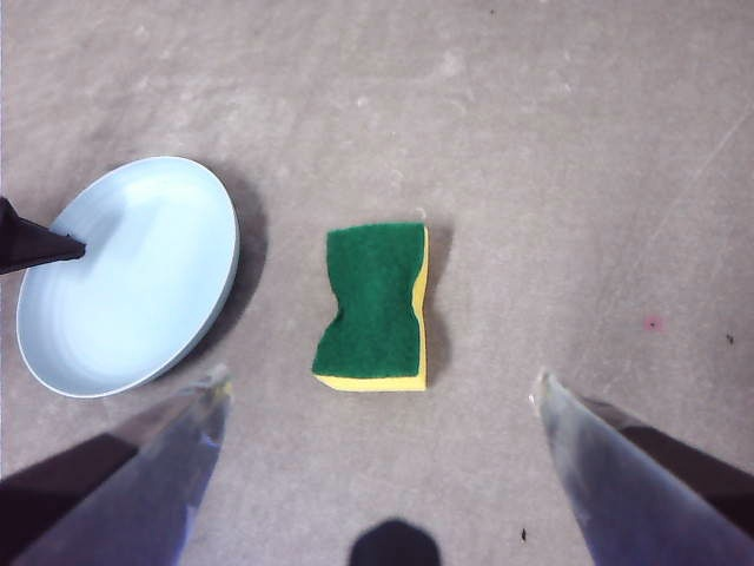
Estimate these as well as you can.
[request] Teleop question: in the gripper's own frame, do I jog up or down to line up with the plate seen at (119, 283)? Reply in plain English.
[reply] In the gripper's frame, pointing straight at the plate seen at (119, 283) requires the gripper to move down.
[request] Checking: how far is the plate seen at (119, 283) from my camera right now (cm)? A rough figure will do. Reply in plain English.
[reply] Roughly 43 cm.
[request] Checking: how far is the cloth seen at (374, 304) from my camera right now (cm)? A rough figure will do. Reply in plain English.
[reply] Roughly 32 cm.
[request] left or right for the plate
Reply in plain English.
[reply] I'm going with left.
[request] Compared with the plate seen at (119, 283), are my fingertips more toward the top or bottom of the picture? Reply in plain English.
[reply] The fingertips are nearer the bottom of the picture than the plate seen at (119, 283).
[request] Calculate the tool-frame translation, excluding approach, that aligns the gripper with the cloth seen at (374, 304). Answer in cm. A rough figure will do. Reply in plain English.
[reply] Move 1 cm to the left and 6 cm down.
